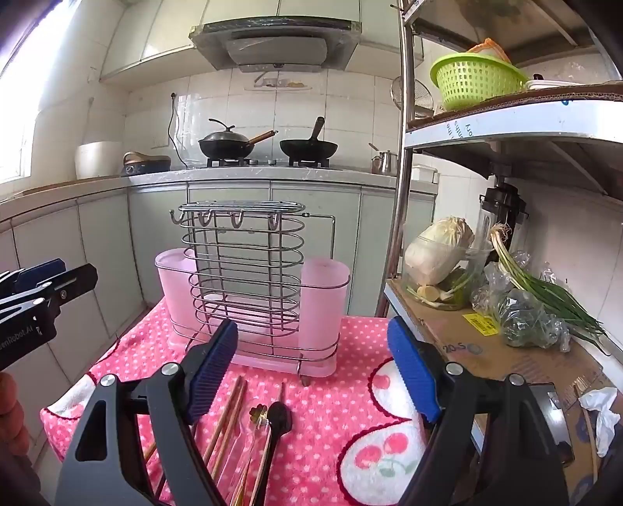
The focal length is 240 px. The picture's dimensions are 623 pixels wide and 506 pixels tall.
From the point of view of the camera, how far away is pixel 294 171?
97.6cm

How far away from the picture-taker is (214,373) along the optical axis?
0.084 m

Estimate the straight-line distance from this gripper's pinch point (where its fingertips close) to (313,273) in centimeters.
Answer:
16.7

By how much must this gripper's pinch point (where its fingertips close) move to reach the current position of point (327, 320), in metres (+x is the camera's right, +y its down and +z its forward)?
(0.019, 0.048, 0.180)

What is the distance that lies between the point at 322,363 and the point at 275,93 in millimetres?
1633

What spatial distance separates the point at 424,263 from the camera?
1.519ft

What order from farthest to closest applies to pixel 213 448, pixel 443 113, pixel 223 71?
pixel 223 71 > pixel 443 113 > pixel 213 448

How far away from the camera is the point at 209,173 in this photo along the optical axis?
955 mm

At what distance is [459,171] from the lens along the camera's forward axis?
0.840 metres

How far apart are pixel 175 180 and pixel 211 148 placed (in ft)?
0.991

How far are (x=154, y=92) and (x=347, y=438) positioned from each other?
2199 millimetres

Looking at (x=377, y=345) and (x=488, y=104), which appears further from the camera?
(x=377, y=345)

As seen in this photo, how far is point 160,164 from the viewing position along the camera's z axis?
1.050m

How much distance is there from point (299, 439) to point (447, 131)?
1.717 feet

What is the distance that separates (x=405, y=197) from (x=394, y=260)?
0.171 m

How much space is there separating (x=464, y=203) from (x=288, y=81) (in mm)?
1336

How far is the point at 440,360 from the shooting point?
0.078 meters

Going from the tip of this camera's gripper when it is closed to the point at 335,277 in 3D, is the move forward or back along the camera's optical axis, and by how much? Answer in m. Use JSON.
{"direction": "forward", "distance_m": 0.159}

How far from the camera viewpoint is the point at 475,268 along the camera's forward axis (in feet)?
1.458

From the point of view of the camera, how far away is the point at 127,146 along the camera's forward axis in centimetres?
134.1

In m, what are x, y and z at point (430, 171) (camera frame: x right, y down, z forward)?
(0.574, -0.417, 1.019)

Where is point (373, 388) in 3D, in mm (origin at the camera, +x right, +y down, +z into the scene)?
(89, 193, 306)

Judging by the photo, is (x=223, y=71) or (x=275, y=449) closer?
(x=275, y=449)

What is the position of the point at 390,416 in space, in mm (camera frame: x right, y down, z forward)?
(102, 209, 252)

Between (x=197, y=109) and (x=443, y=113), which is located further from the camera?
(x=197, y=109)

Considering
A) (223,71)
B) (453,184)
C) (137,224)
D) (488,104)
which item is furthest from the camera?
(223,71)

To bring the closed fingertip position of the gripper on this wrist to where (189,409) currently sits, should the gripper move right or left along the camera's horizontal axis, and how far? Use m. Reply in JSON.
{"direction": "left", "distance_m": 0.041}
